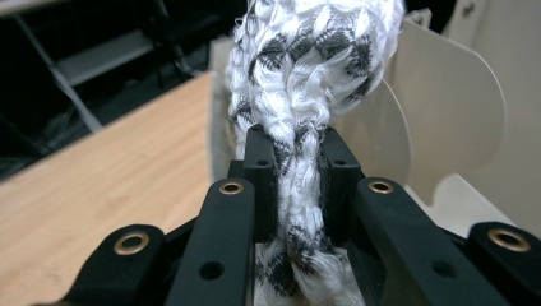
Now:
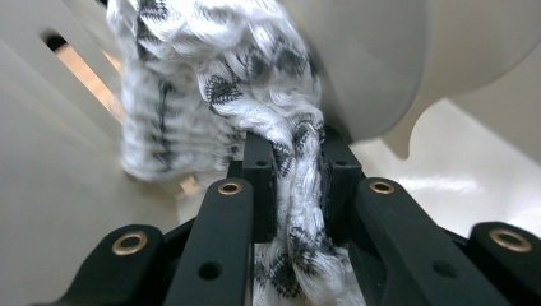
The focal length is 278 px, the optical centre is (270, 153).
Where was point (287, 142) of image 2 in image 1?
moved
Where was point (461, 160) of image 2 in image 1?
[462, 210]
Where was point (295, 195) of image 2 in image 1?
moved
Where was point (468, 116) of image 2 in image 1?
[472, 184]
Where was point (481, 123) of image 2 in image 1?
[480, 190]
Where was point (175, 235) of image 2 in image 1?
on the gripper
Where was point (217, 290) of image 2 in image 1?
on the gripper
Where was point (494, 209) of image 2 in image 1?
hidden
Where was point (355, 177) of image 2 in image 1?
on the gripper
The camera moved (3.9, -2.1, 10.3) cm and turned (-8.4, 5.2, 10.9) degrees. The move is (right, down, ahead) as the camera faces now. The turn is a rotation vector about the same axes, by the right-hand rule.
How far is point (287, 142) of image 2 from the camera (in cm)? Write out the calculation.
In image 1: it moved, so can't triangulate
Depth ≈ 9.4 cm
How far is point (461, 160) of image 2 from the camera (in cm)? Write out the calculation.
In image 1: (462, 210)
Lens distortion: small
Corrected for the turn = (462, 210) rotated by (8.4, -5.2, -10.9) degrees = (428, 134)
Parallax in x = 428 - 461 = -33 px
Pixels from centre = 428 - 270 = 158 px
Depth = (focal length × move right - pixels from centre × move ahead) / parallax = (278 × 3.9 - 158 × 10.3) / (-33) = (1084.2 - 1627.4) / (-33) = -543.2 / (-33) = 16.5 cm
